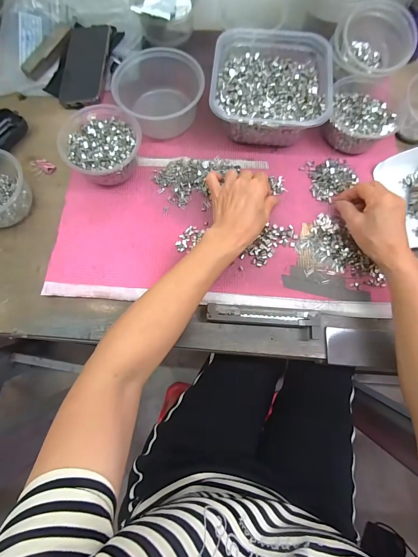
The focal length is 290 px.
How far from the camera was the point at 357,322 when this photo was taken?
40.1cm

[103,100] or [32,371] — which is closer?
[103,100]

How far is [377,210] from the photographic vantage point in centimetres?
35.7

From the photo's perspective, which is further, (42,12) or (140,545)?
(42,12)

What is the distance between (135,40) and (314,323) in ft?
1.904

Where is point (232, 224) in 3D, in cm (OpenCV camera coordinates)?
(3.0, -6.8, 36.5)

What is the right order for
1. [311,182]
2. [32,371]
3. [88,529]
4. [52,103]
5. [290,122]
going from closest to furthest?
1. [88,529]
2. [290,122]
3. [311,182]
4. [52,103]
5. [32,371]

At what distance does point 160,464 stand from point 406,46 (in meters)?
0.756

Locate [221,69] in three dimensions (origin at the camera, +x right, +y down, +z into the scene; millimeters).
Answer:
(19, -317, 435)

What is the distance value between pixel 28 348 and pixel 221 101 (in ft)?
3.566

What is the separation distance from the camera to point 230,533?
0.865 ft

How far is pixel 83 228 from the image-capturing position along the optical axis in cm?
43.2

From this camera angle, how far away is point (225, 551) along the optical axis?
9.90 inches

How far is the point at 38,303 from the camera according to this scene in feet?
1.350

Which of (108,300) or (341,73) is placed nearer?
(108,300)

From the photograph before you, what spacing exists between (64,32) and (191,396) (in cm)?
72.1

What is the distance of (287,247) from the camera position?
425mm

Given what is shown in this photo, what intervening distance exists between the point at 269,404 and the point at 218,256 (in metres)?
0.383

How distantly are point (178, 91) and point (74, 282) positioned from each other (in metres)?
0.360

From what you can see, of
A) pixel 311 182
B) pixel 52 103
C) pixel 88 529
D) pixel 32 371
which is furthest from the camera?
pixel 32 371

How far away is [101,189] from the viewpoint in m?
0.451

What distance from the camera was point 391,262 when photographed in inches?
13.63

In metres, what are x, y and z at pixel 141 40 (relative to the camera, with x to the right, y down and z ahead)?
(-0.123, -0.434, 0.523)
